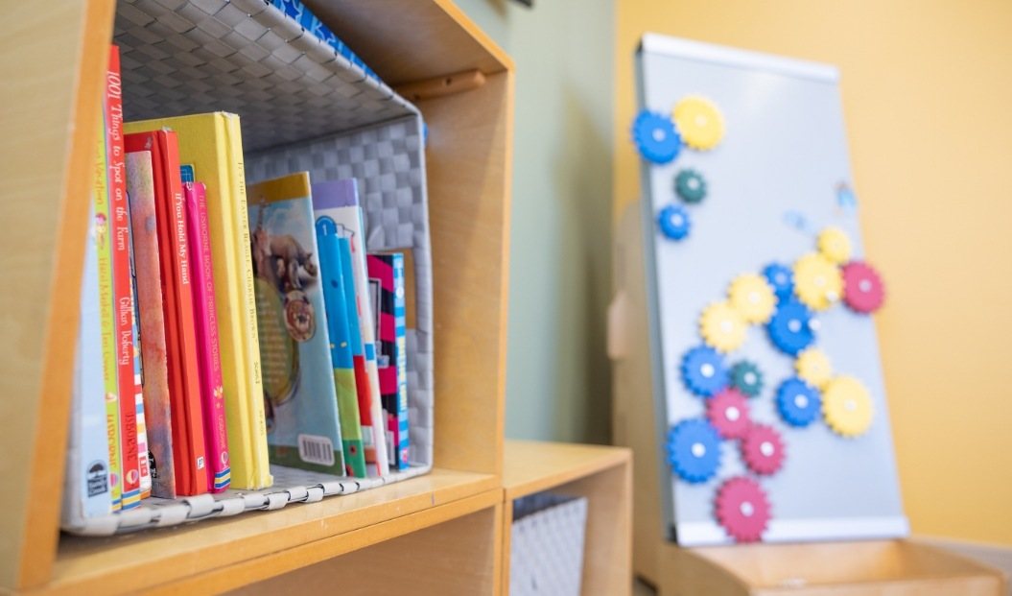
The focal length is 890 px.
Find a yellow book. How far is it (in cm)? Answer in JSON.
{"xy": [228, 282], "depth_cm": 66.6}
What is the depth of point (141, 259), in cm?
63.0
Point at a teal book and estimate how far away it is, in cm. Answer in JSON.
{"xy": [293, 327], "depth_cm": 78.2}
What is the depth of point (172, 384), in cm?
63.8
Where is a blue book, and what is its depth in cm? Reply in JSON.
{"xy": [89, 412], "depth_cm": 54.1}
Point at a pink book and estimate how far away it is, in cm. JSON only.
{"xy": [207, 337], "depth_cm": 65.4}
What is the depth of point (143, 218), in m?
0.629
